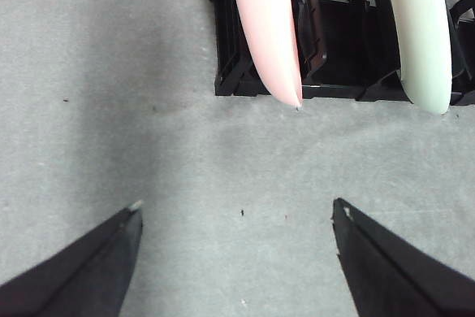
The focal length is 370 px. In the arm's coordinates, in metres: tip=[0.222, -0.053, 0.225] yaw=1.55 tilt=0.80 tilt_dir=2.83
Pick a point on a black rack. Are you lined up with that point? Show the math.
Black rack: at (347, 39)
Spot straight below the gripper: (168, 253)
Error right in the image ≈ 0.178 m
Error up in the image ≈ 0.228 m
Image right, in the arm's axes = (cos(yaw), sin(yaw)) = (cos(1.55), sin(1.55)) = (0.021, 1.000)
Image up, in the arm's axes = (-sin(yaw), cos(yaw)) = (-1.000, 0.021)
Move = error right × image right + error up × image up = 0.178 × (0.021, 1.000) + 0.228 × (-1.000, 0.021) = (-0.224, 0.183) m
New position = tip + move = (0.222, -0.053) + (-0.224, 0.183) = (-0.002, 0.130) m
Distance to move = √((-0.224)² + 0.183²) = 0.289 m
Lined up (within 0.02 m)? 0.289 ≥ 0.02, so no
